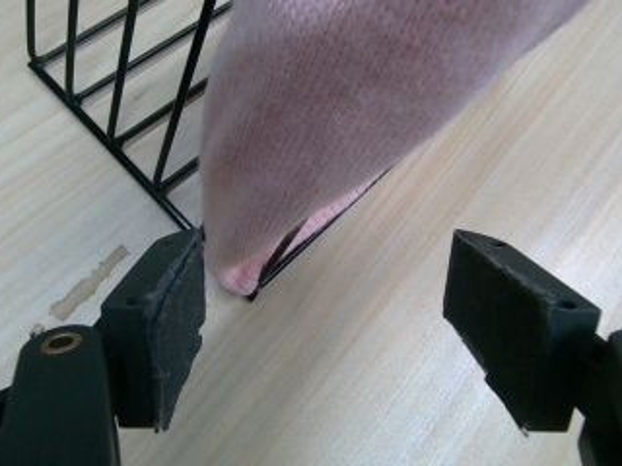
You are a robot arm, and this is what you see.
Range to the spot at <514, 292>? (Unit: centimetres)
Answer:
8.0
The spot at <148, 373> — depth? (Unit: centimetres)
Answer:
7.0
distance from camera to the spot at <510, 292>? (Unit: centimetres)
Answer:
8.2
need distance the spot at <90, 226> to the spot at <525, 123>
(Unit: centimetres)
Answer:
23.3
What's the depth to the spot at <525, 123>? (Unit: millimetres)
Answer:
241
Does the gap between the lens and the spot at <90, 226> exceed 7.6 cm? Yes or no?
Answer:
Yes.
